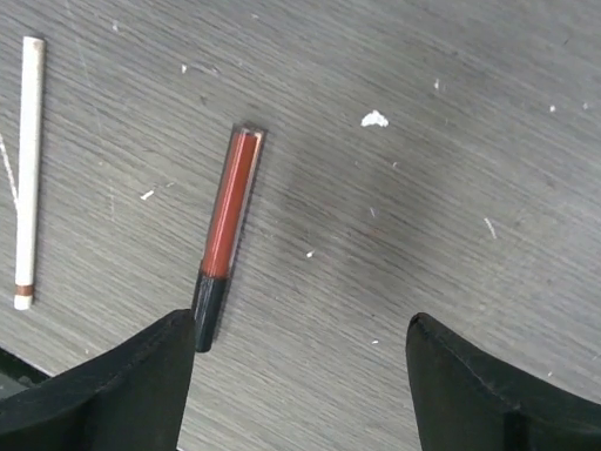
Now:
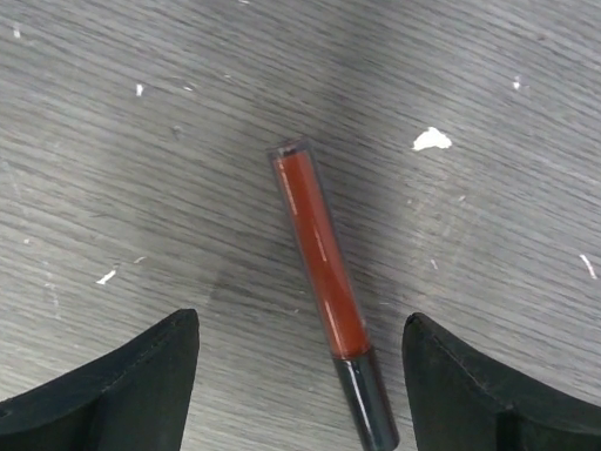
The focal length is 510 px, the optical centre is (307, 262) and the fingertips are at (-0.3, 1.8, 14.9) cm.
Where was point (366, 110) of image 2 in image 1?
[329, 95]
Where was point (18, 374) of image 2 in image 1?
[80, 257]
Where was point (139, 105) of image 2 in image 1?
[182, 78]
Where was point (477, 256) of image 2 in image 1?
[404, 210]
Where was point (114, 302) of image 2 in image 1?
[150, 213]
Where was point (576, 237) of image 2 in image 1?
[481, 204]
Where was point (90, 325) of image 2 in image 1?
[132, 228]
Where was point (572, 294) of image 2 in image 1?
[477, 248]
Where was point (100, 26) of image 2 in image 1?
[164, 26]
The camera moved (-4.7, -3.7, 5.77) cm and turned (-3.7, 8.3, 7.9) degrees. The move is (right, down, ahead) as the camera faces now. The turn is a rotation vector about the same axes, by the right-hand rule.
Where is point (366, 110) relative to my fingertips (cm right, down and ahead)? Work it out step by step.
Same point in image 1: (329, 95)
Lens distortion: small
With the camera's turn undone = (329, 95) rotated by (3.7, -8.3, -7.9) degrees = (228, 60)
Shift in x = 228 − 366 = -138 px
Pixels from centre = 228 − 307 = -79 px
Depth = (focal length × move right − pixels from centre × move ahead) ÷ shift = (510 × (-4.7) − (-79) × 5.77) ÷ (-138) = (-2397 − (-455.83)) ÷ (-138) = -1941.17 ÷ (-138) = 14.1 cm
Right of the camera = (x − centre x) × depth ÷ focal length = (366 − 307) × 14.1 ÷ 510 = 1.6 cm
Down from the camera = (y − centre y) × depth ÷ focal length = (110 − 262) × 14.1 ÷ 510 = -4.2 cm
From the fingertips = (right, down, depth) − fingertips = (1.6, -4.2, 14.1) − (-0.3, 1.8, 14.9) = (1.9, -6.0, -0.8) cm
Between the fingers? no
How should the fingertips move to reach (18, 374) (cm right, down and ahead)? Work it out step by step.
Same point in image 1: (80, 257)
Lens distortion: small
With the camera's turn undone = (80, 257) rotated by (3.7, -8.3, -7.9) degrees = (-16, 262)
Shift in y = 262 − 374 = -112 px
Pixels from centre = 262 − 262 = 0 px
Depth = (focal length × move down − pixels from centre × move ahead) ÷ shift = (510 × (-3.7) − 0 × 5.77) ÷ (-112) = (-1887 − 0) ÷ (-112) = -1887 ÷ (-112) = 16.8 cm
Right of the camera = (x − centre x) × depth ÷ focal length = (18 − 307) × 16.8 ÷ 510 = -9.5 cm
Down from the camera = (y − centre y) × depth ÷ focal length = (374 − 262) × 16.8 ÷ 510 = 3.7 cm
From the fingertips = (right, down, depth) − fingertips = (-9.5, 3.7, 16.8) − (-0.3, 1.8, 14.9) = (-9.2, 1.9, 1.9) cm
Between the fingers? no
